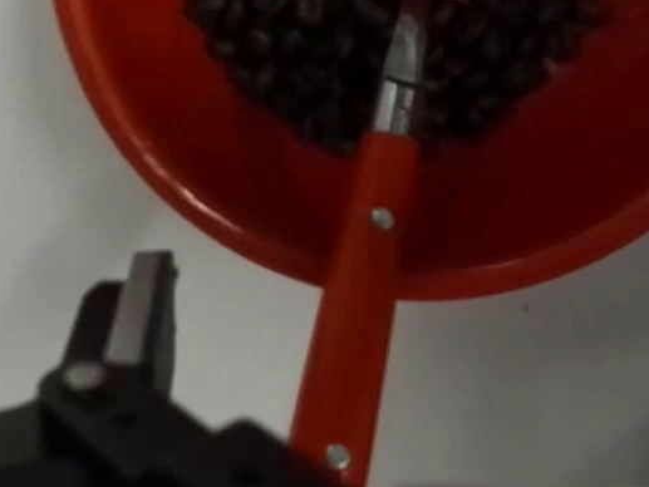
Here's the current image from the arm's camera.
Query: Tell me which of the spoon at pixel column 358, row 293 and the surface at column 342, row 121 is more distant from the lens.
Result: the surface at column 342, row 121
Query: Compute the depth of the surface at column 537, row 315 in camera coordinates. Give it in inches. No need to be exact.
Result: roughly 11 inches
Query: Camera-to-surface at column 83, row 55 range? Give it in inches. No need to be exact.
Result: roughly 8 inches
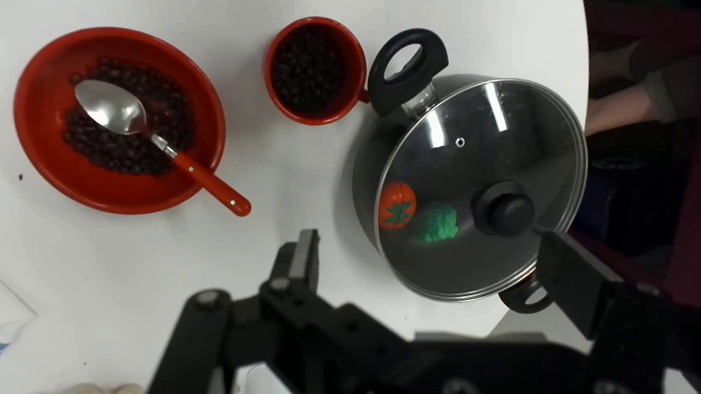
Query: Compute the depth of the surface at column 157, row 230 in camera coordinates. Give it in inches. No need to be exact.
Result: roughly 17 inches
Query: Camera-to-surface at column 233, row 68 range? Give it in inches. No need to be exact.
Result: roughly 16 inches
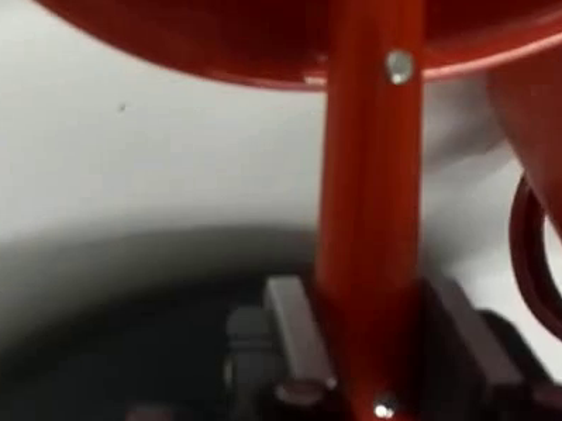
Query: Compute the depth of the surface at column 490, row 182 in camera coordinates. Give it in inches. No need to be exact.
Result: roughly 12 inches
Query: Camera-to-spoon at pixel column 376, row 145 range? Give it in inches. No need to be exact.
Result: roughly 6 inches
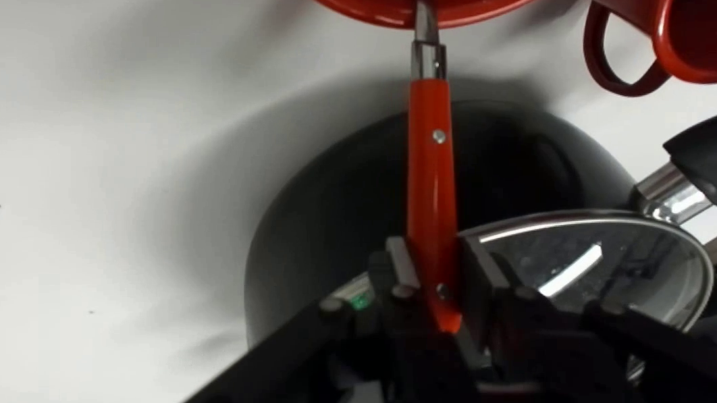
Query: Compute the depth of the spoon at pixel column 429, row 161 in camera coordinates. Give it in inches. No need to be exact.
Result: roughly 6 inches
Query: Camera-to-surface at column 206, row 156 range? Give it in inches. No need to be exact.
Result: roughly 10 inches
